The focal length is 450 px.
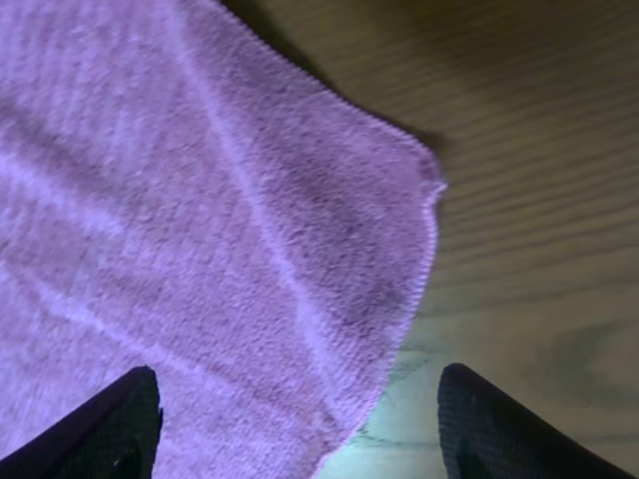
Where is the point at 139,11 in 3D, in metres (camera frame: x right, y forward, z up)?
(-0.071, 0.171, 0.090)

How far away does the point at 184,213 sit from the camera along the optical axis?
19.3 cm

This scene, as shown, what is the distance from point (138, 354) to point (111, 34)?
0.14 m

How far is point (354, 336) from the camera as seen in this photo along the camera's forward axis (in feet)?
0.65

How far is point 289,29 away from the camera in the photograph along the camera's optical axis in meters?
0.17

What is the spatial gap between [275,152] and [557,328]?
0.454ft

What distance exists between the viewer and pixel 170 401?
0.22m

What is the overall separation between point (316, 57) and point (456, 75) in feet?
0.17

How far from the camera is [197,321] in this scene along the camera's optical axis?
207mm

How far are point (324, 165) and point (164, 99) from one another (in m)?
0.07

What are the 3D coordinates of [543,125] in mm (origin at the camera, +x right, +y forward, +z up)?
(84, 173, 43)

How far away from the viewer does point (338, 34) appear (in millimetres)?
169

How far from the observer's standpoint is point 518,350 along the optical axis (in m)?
0.20

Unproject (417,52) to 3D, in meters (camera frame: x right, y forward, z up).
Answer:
(0.036, 0.169, 0.070)

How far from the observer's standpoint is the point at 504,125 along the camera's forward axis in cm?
17.4

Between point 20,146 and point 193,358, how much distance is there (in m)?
0.12

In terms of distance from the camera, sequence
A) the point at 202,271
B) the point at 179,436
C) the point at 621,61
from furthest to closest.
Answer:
the point at 179,436 > the point at 202,271 > the point at 621,61

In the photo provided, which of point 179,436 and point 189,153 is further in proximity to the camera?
point 179,436

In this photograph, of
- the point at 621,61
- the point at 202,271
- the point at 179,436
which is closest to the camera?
the point at 621,61

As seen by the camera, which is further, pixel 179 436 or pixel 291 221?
pixel 179 436

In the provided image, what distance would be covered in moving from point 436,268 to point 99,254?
15.0cm

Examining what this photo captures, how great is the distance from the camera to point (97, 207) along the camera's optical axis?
0.19 metres
